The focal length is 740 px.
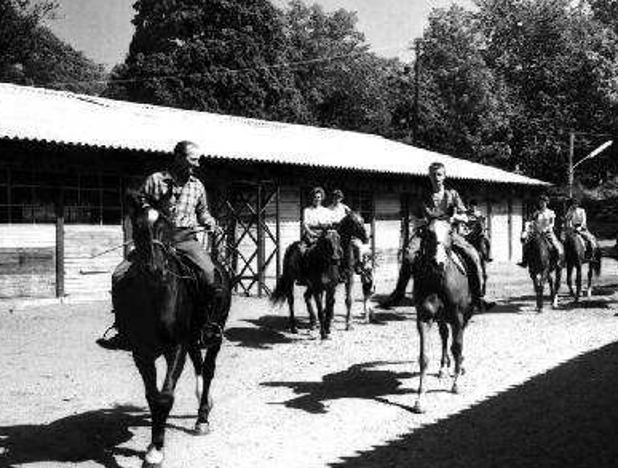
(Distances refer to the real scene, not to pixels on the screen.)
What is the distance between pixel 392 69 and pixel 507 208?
30.7 meters

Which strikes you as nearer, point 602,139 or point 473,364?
point 473,364

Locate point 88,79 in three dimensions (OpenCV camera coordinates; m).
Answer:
(-17.39, -12.21, 58.65)

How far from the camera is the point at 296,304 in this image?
17522 millimetres

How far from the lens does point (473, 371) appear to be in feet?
31.2

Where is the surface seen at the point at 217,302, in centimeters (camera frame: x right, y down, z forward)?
(-86, 65, 695)

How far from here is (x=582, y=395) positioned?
808cm

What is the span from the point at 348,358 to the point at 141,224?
5.62 meters

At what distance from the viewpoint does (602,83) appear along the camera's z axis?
43.8 metres

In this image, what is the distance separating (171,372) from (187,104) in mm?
34757

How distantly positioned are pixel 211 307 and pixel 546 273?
1109cm

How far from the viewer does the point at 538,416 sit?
723 cm

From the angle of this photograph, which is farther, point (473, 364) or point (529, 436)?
point (473, 364)

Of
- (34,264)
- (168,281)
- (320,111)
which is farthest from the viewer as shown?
(320,111)

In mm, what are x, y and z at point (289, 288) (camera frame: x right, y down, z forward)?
(-349, 993, 13500)

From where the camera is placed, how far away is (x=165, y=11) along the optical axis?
4105 centimetres

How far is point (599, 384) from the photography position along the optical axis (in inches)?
340

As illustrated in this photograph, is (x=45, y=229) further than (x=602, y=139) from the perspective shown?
No

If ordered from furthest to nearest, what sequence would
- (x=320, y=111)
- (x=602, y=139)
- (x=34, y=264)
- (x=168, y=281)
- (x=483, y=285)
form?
(x=320, y=111), (x=602, y=139), (x=34, y=264), (x=483, y=285), (x=168, y=281)

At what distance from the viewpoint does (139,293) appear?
19.2ft

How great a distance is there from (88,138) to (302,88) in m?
41.1

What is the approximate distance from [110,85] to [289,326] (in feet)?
119

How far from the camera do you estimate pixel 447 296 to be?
27.0 feet
